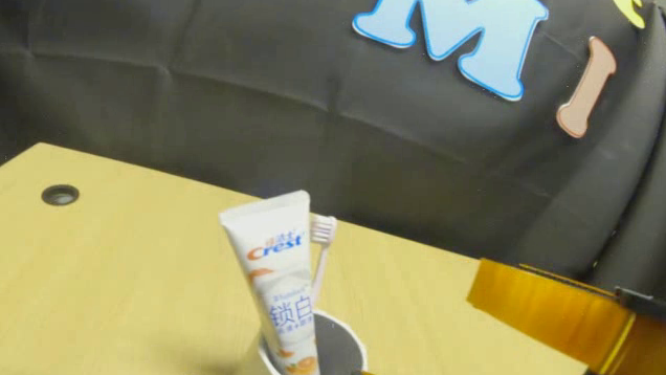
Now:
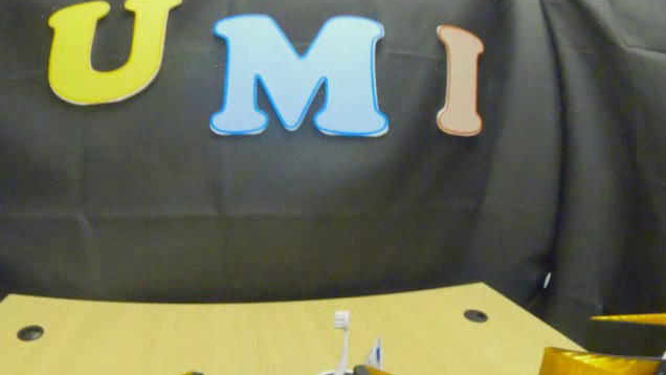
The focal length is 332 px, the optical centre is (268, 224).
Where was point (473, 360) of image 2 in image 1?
[508, 335]
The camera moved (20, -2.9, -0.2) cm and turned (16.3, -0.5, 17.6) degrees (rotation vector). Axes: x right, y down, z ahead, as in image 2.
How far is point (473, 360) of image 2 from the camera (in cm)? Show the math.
Same point in image 1: (508, 335)
Lens distortion: too large to triangulate
Depth by eye ≈ 39.5 cm
